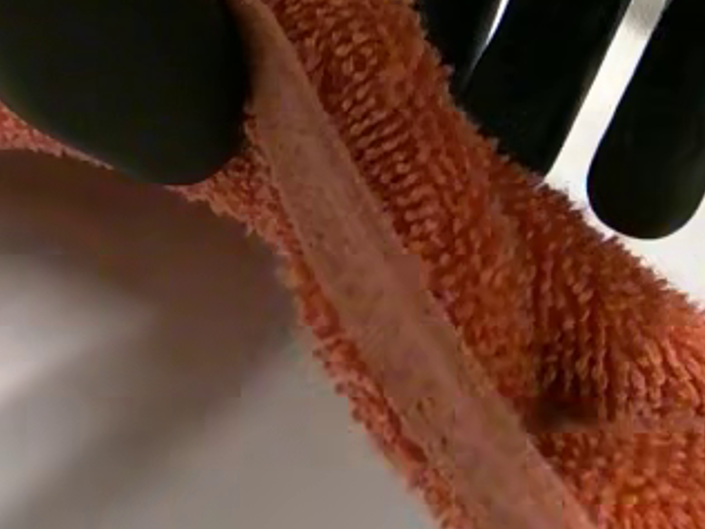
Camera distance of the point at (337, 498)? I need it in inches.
7.5 in.
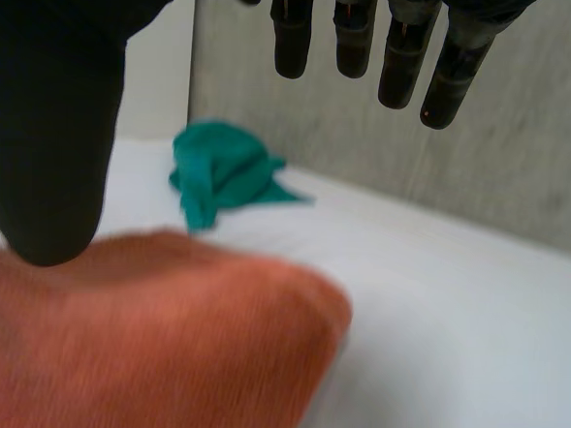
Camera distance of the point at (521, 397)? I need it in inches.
10.5 in.
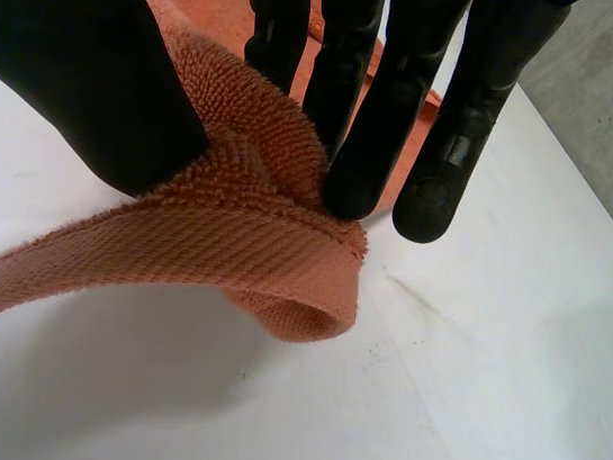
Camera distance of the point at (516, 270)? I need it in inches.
15.2 in.
